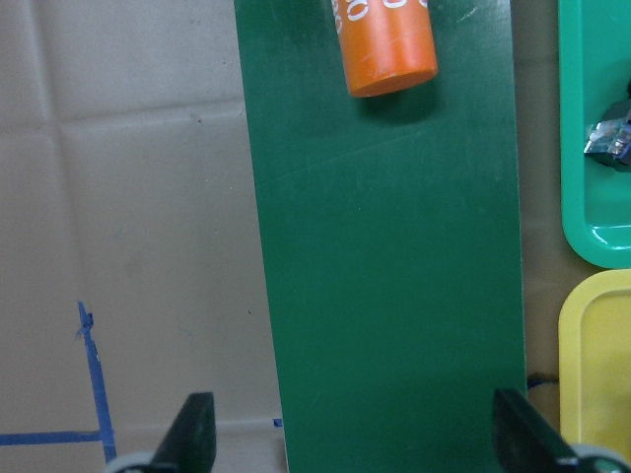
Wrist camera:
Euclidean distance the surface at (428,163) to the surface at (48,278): 12 inches
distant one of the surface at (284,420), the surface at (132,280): the surface at (132,280)
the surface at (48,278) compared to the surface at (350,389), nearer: the surface at (350,389)
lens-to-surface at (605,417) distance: 13 inches
